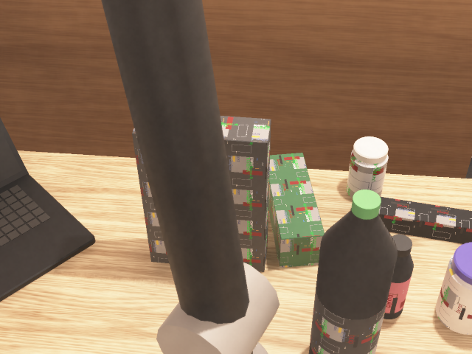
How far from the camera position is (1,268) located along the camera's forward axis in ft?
3.420

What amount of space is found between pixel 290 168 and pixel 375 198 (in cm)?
40.9

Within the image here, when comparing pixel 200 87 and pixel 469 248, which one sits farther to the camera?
pixel 469 248

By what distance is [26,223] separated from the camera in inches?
43.82

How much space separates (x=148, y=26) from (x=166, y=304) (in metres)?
0.575

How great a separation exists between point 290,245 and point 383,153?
22.5 centimetres

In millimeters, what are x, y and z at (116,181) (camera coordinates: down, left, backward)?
(9, 215, -1204)

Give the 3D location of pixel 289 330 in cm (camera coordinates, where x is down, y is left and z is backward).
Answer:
(22.0, -7.7, -96.7)

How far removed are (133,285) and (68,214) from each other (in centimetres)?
18.9

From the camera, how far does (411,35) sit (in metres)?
1.351

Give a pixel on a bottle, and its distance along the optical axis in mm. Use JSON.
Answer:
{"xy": [353, 280], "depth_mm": 745}

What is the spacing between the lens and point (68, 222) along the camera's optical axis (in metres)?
1.114

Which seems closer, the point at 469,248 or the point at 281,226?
the point at 469,248

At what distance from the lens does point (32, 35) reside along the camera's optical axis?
57.05 inches

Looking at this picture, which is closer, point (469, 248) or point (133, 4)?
point (133, 4)

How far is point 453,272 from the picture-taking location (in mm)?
908

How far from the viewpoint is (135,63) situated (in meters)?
0.543

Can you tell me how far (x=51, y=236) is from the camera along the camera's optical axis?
1.092 metres
